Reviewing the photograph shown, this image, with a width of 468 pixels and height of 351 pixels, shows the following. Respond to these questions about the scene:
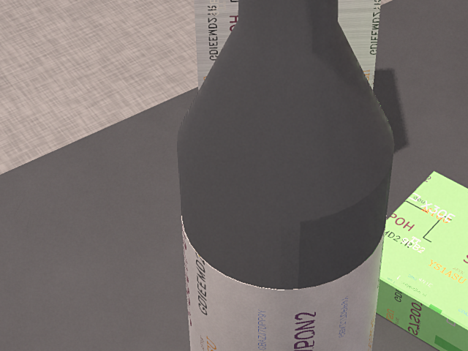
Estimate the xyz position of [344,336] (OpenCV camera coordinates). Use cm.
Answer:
(4.1, 6.1, 44.8)

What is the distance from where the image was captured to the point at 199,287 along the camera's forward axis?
44.2 cm

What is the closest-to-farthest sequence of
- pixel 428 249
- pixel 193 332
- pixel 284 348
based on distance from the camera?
pixel 284 348
pixel 193 332
pixel 428 249

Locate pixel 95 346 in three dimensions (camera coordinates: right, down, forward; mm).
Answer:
(-68, 84, 585)

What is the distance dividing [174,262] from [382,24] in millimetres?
233

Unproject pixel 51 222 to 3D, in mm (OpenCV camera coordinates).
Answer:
(-98, 25, 643)

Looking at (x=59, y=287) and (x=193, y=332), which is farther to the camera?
(x=59, y=287)

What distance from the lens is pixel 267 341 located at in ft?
1.441

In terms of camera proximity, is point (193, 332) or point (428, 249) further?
point (428, 249)

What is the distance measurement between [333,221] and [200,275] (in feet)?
0.208

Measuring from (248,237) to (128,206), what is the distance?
25.8cm

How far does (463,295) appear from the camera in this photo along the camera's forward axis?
569 millimetres

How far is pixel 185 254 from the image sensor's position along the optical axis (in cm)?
44.7

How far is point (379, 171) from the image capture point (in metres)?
0.402

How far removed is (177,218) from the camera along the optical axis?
0.644m

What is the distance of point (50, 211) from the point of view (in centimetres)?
64.9

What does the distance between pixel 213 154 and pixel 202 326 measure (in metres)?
0.092

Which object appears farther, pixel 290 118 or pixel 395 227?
pixel 395 227

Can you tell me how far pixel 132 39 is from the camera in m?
2.152

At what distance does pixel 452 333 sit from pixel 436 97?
0.189 meters

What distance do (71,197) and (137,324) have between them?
3.83 inches

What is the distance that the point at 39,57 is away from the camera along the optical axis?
83.46 inches

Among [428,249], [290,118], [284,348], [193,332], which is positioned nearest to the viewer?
[290,118]
